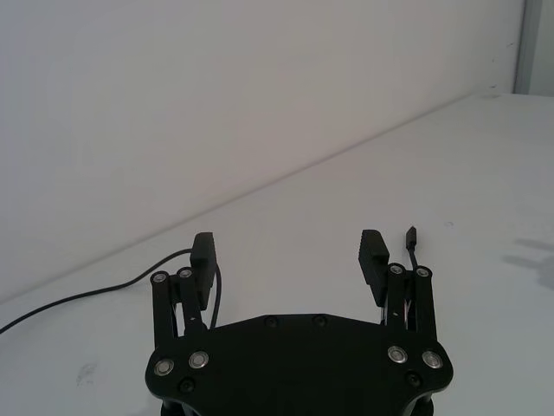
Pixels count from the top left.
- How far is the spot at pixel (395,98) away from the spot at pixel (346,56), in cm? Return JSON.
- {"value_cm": 14.8}
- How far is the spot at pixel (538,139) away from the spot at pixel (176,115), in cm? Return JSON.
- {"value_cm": 51.7}
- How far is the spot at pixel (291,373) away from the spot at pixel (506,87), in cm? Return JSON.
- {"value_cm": 97.2}
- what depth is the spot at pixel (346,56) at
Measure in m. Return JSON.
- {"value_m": 0.567}
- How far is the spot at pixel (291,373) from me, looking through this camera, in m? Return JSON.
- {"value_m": 0.101}
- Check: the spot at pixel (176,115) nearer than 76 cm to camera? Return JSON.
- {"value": true}
